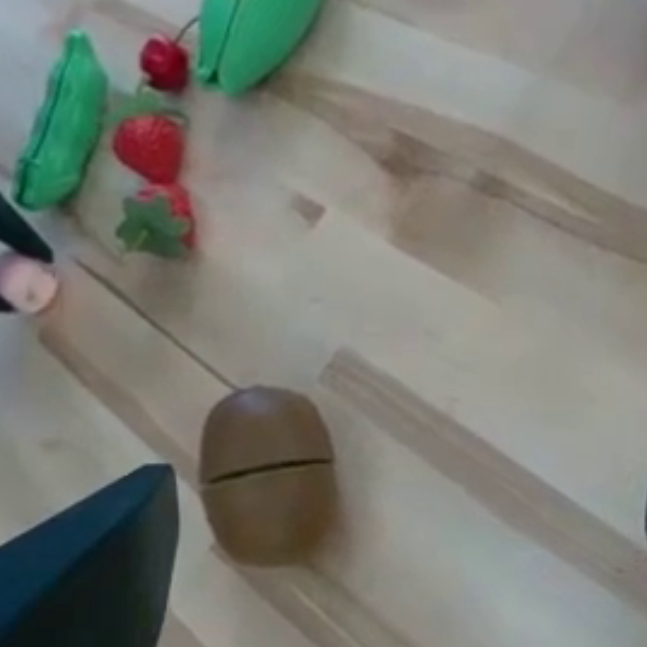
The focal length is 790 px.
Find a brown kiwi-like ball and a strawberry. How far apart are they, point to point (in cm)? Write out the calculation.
Brown kiwi-like ball: pixel (264, 455), depth ≈ 27.2 cm
Strawberry: pixel (158, 230), depth ≈ 34.6 cm
Offset across the image ≈ 10.6 cm
Depth offset = 34.6 - 27.2 = 7.4 cm
Distance = sqrt(offset across the image^2 + depth offset^2) = sqrt(10.6^2 + 7.4^2) = 12.9 cm
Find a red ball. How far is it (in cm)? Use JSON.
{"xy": [162, 56], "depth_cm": 38.2}
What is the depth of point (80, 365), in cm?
38.0
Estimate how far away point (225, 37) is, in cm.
34.2
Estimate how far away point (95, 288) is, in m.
0.389
